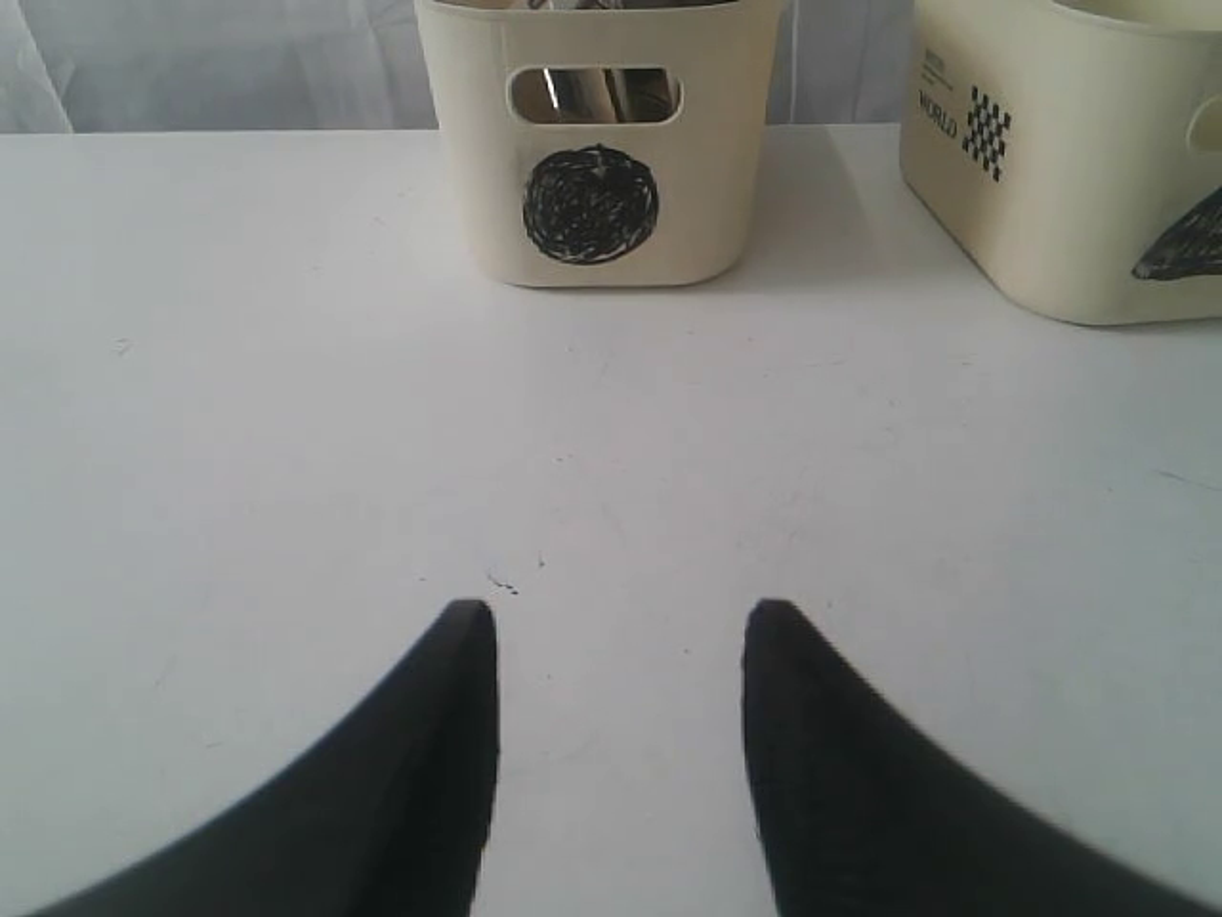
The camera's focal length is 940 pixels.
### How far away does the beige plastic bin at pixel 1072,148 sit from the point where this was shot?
41.0 cm

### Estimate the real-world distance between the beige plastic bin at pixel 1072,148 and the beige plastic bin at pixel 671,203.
17.7 cm

